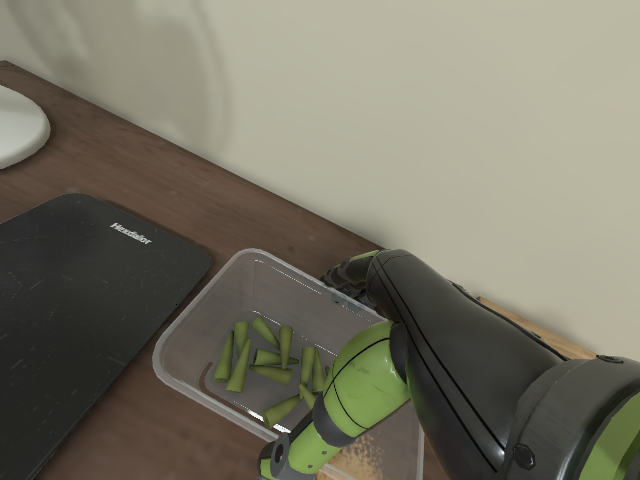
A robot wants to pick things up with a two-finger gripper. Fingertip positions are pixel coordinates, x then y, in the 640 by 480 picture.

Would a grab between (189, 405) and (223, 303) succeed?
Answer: No

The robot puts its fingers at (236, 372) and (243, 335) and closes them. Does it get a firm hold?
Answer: No

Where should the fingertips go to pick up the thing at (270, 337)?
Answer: [[241, 410], [262, 311]]

